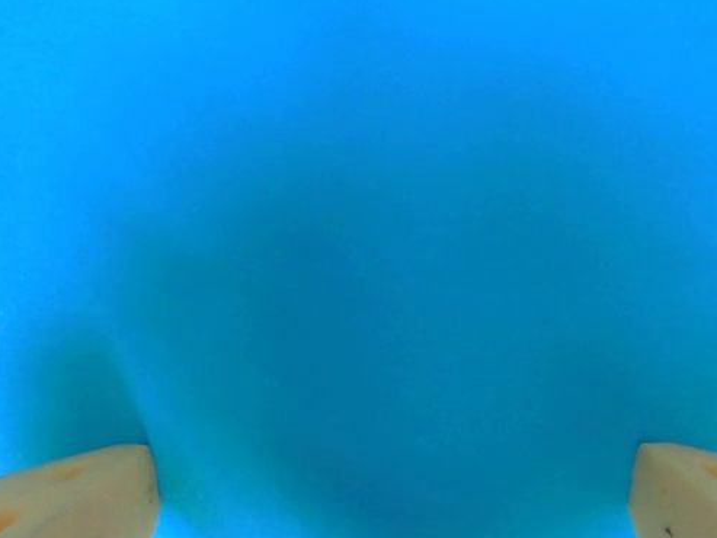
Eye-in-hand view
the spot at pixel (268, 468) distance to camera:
3.7in
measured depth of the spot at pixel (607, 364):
3.3in
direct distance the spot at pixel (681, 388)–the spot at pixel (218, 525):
3.1in
